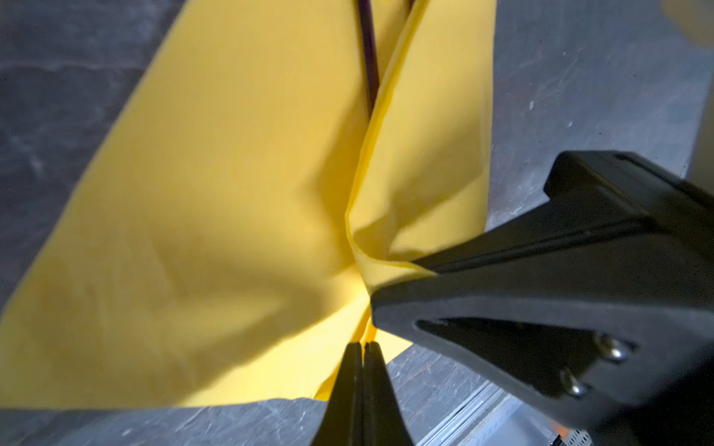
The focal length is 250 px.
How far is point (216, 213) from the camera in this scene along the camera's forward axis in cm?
7.3

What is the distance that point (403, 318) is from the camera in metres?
0.083

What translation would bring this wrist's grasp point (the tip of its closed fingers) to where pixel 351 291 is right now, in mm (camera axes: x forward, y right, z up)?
(16, -3, 20)

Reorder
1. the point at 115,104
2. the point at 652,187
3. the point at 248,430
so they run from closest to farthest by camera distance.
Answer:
the point at 115,104 → the point at 652,187 → the point at 248,430

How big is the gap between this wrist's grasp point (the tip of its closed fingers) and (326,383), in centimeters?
4.1

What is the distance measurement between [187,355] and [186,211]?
0.046m

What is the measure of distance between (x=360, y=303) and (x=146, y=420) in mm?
84

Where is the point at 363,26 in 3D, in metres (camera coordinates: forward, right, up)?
(0.076, 0.001, 0.054)

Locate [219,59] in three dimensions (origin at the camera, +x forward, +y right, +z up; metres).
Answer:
(0.062, -0.035, 0.036)

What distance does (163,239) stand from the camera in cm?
6.9

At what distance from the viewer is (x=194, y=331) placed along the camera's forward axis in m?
0.081

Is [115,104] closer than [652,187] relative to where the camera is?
Yes

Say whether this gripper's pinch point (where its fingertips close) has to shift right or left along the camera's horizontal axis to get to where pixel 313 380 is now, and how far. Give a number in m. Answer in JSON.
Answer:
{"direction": "left", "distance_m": 0.022}

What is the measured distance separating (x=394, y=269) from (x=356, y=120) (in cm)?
4.9

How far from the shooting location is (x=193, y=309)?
78 mm

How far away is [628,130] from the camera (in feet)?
0.722

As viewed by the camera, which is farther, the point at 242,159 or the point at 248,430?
the point at 248,430

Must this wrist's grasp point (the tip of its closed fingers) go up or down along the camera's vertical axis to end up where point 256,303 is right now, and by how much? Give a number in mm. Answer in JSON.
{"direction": "up", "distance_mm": 22}

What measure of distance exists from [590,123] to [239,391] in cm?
25.9

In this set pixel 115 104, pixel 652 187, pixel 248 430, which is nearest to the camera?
pixel 115 104

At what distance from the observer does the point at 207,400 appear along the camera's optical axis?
0.296ft

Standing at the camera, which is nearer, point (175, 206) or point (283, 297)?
point (175, 206)

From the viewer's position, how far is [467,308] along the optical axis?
72 mm

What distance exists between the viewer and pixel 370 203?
0.091 metres

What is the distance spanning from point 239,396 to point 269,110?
10.1 cm

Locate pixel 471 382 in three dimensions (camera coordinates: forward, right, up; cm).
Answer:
(22.2, 9.8, -13.9)
